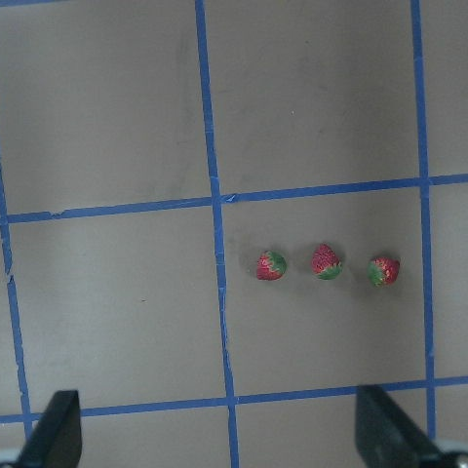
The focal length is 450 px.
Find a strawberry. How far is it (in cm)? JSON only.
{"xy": [326, 262], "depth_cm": 49.2}
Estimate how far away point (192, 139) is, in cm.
50.9
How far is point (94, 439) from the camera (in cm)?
54.2
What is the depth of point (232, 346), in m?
0.531
